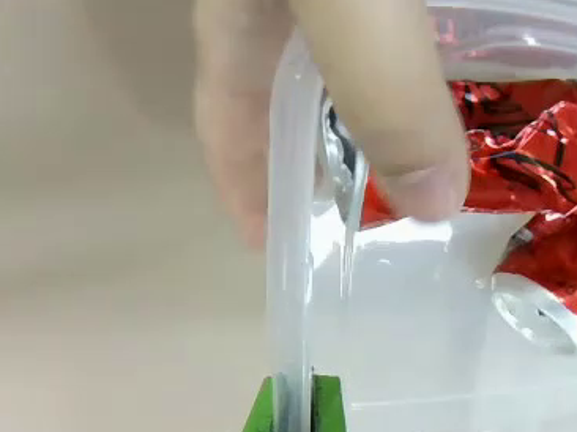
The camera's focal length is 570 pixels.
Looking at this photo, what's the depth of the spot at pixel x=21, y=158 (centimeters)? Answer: 28.9 centimeters
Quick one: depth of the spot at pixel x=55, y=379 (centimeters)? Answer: 34.1 centimeters
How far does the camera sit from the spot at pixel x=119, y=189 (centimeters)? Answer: 30.9 centimeters
